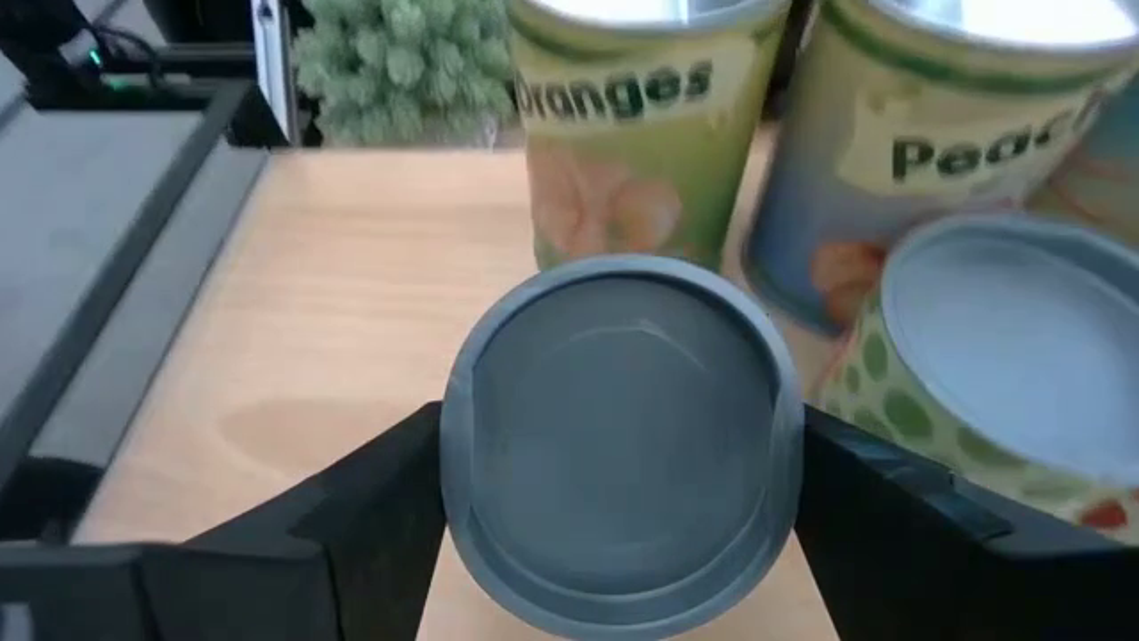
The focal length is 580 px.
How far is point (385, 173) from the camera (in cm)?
24.1
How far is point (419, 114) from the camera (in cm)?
35.8
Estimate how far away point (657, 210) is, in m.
0.152
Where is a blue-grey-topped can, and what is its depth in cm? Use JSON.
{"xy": [623, 428], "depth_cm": 9.7}
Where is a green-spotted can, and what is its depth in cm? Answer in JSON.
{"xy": [983, 371], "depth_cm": 12.0}
